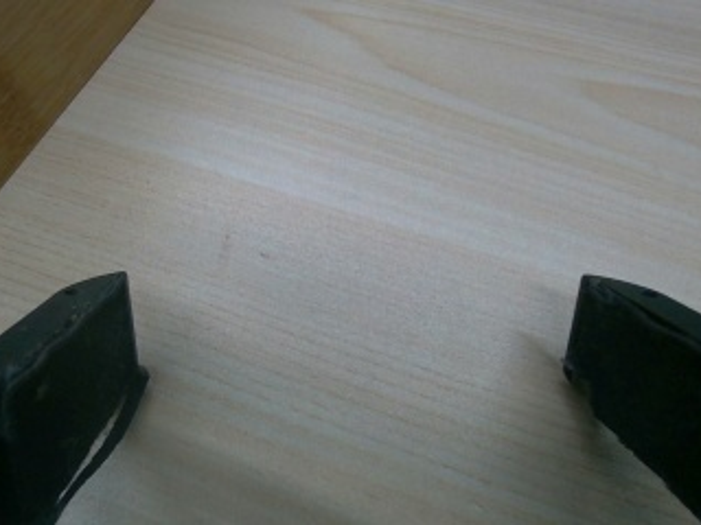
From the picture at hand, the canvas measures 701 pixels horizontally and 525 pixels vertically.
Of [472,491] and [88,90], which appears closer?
[472,491]

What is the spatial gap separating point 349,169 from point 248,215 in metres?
0.03

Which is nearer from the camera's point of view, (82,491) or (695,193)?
(82,491)

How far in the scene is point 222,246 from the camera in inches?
4.36

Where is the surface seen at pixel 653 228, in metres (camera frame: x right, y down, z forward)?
(0.073, -0.008, 0.121)

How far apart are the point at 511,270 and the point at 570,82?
6.8 centimetres

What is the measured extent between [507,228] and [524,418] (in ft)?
0.15

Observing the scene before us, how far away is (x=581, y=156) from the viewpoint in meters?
0.13

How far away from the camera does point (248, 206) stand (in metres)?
0.12

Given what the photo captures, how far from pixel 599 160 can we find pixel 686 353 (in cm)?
7.9

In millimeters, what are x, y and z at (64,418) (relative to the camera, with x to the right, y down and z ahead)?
(-39, 21, 61)

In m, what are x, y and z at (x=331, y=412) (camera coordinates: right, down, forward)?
(-0.004, 0.030, 0.095)

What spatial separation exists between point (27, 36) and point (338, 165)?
0.09 m

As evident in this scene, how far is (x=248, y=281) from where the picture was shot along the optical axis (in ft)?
0.35

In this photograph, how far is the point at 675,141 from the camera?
0.443 feet

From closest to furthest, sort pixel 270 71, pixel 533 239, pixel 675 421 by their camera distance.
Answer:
pixel 675 421
pixel 533 239
pixel 270 71

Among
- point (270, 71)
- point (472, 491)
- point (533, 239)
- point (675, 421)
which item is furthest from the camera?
point (270, 71)

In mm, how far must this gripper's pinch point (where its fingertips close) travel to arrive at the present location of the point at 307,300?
11

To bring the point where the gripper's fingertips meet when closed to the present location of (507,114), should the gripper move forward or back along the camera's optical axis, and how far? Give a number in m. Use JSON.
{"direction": "forward", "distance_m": 0.023}

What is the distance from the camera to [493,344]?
0.10m

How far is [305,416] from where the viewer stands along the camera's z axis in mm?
94

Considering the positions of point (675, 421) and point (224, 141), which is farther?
point (224, 141)

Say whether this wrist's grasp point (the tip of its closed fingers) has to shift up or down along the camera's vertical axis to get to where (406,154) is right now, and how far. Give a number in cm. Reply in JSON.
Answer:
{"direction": "up", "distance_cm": 3.5}

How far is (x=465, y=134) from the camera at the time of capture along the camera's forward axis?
0.13 m

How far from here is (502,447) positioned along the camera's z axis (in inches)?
3.72

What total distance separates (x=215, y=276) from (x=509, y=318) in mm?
66

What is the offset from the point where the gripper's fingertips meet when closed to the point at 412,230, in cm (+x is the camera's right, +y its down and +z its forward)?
(1.6, -1.4, 0.3)
